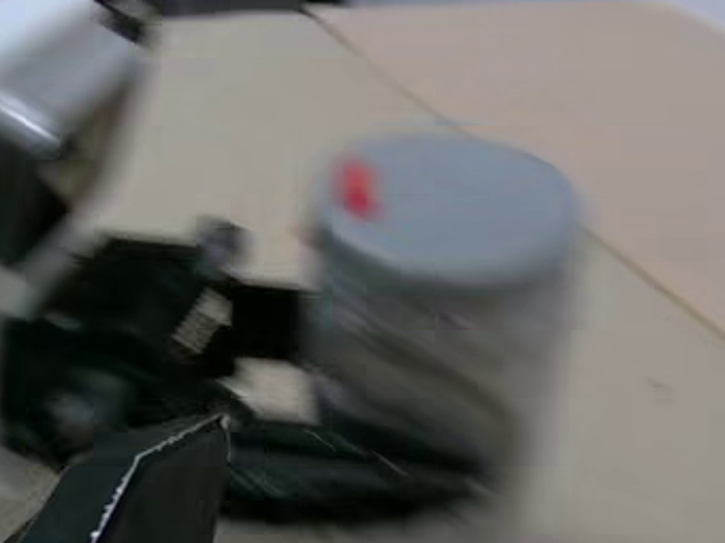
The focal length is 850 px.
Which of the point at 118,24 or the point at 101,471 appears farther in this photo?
the point at 118,24

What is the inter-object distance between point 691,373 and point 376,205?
0.212 m

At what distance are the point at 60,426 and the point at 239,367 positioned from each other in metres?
0.057

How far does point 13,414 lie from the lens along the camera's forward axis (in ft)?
0.607

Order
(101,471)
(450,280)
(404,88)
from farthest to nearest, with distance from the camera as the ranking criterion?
(404,88)
(450,280)
(101,471)

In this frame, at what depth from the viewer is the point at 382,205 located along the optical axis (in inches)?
6.58

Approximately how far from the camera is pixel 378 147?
180mm

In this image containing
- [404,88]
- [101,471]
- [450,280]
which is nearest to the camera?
[101,471]

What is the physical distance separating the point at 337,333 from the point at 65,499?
103 millimetres

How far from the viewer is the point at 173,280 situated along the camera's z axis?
0.690ft

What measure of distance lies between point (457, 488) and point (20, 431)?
9.6 centimetres

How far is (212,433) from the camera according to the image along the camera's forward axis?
0.317 feet

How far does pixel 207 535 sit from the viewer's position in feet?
0.305

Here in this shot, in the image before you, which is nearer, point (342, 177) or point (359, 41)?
point (342, 177)

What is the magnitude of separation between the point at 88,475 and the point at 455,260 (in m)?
0.094

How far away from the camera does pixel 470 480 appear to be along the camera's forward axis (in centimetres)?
18.3

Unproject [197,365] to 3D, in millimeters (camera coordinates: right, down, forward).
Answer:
(-40, 23, 207)

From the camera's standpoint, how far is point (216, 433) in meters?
0.098

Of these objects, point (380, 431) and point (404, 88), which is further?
point (404, 88)

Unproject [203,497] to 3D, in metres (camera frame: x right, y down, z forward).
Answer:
(-0.017, 0.025, 0.091)

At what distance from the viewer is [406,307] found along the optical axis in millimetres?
159

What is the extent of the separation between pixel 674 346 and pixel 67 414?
0.821 feet

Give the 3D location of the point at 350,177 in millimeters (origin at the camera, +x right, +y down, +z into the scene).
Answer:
(-2, -19, 172)
